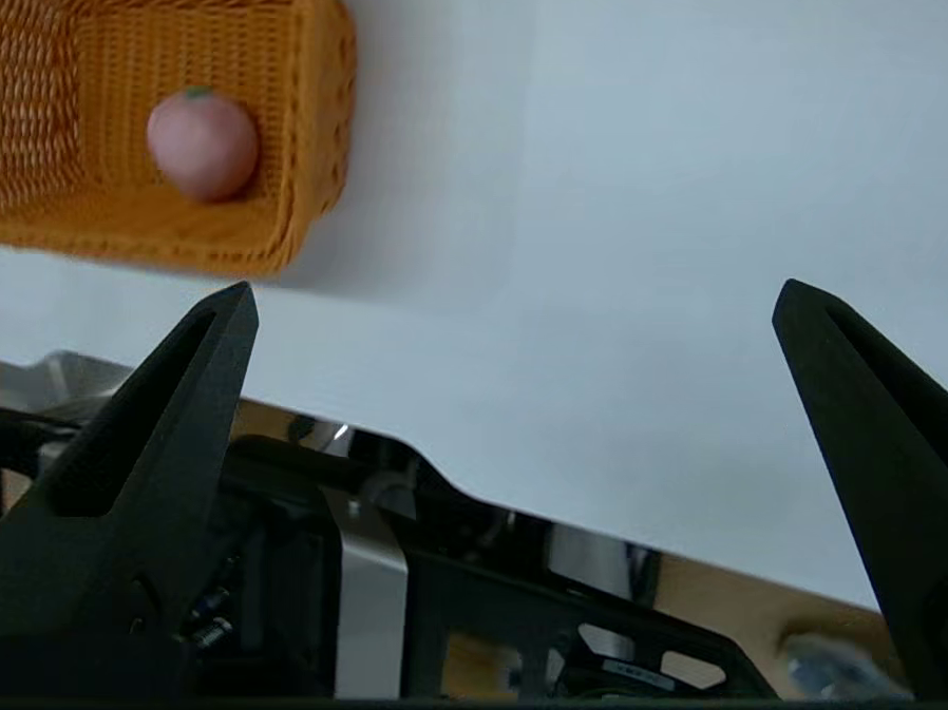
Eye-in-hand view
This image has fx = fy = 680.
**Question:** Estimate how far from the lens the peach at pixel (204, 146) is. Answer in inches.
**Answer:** 16.6 in

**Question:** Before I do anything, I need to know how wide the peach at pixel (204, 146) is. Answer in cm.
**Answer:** 6.8 cm

